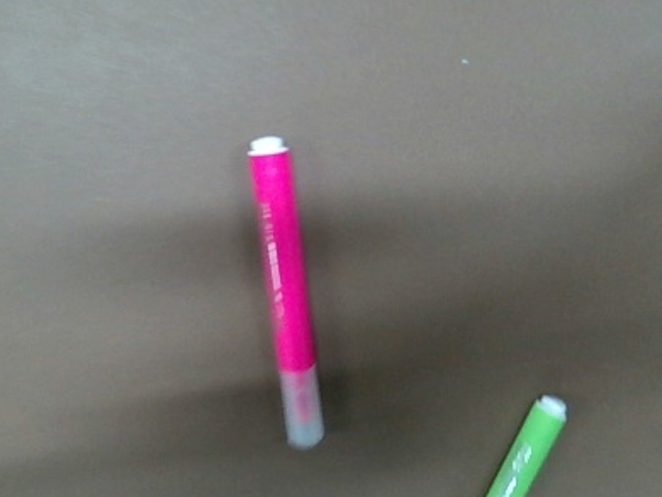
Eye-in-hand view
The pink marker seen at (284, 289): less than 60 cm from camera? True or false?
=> True.
